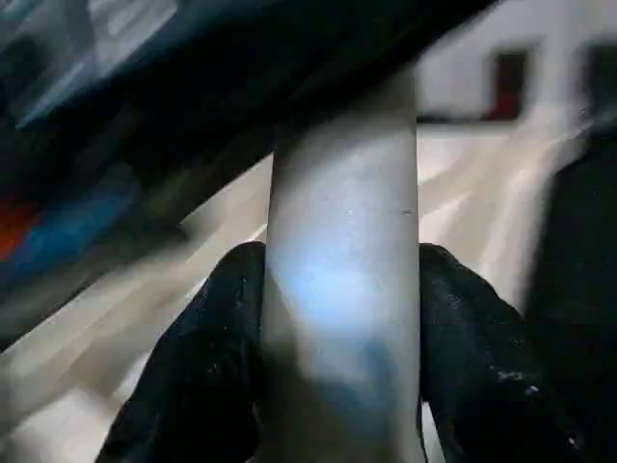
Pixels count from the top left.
[request] Report the depth value at the held leg at x=341, y=193. Give it in mm. A rough figure will do.
[reply] Depth: 89 millimetres.
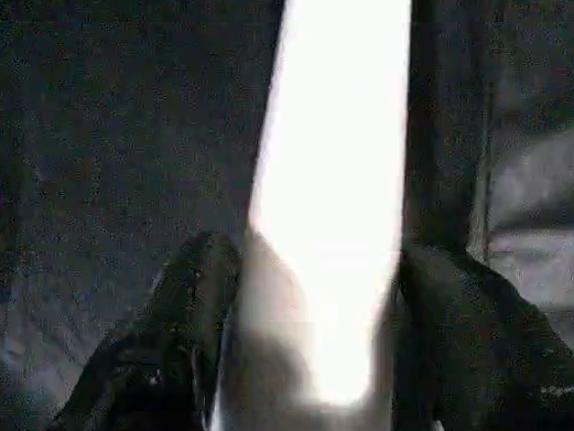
[request] Report the depth value at the spot at x=563, y=320. Give it in mm. A rough figure will do.
[reply] Depth: 131 millimetres.
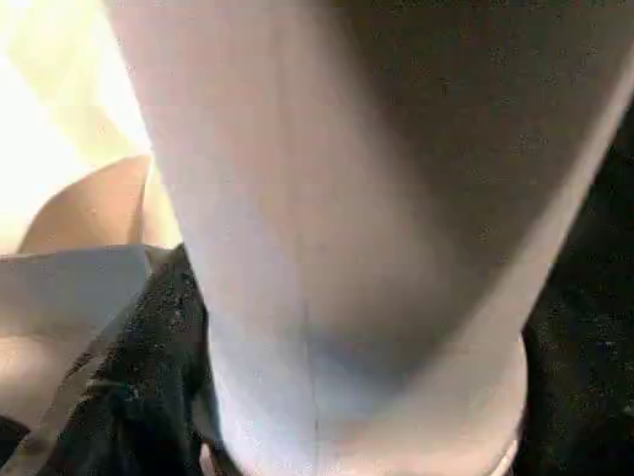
[request] Report the depth value at the spot at x=328, y=133. Give it in mm. A rough figure will do.
[reply] Depth: 44 millimetres.
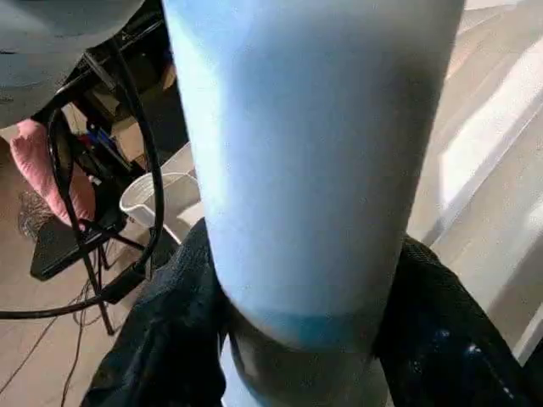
[request] Report the depth value at the spot at x=381, y=237. Give it in mm. A rough figure will do.
[reply] Depth: 63 millimetres.
